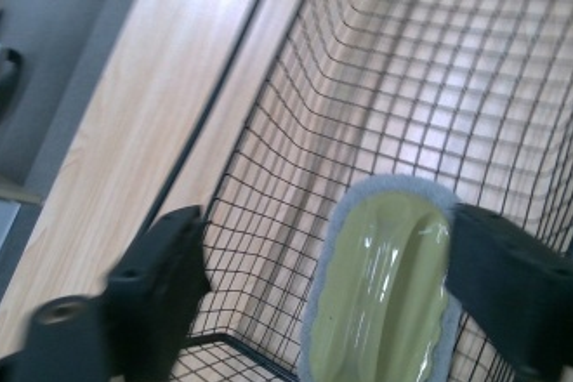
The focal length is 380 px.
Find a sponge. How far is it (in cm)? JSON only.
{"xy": [381, 315], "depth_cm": 16.9}
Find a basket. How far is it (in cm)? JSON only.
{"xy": [473, 94], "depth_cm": 22.3}
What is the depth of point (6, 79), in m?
1.509
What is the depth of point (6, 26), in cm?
159.6
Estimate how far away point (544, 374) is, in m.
0.071
